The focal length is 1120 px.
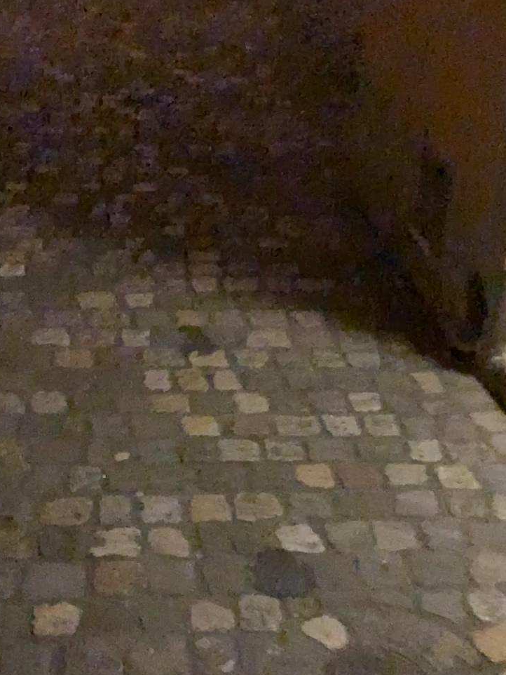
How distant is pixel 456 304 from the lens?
274 centimetres

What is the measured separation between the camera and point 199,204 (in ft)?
11.7

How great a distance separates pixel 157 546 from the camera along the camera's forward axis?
6.63ft

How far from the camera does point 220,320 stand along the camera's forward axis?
2858 mm

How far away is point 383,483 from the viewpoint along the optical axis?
2.23m

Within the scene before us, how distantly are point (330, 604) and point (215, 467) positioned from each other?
0.45 metres

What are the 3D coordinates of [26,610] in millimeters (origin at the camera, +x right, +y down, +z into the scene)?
(-378, 452, 1849)

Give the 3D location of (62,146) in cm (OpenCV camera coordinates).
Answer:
(-68, -68, 408)

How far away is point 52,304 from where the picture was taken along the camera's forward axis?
2895 millimetres

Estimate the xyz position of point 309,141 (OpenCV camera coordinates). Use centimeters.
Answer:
(21, -73, 427)

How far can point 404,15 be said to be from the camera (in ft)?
10.3

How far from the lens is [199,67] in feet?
16.4

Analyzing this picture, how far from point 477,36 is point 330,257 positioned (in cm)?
90

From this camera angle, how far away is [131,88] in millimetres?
4683
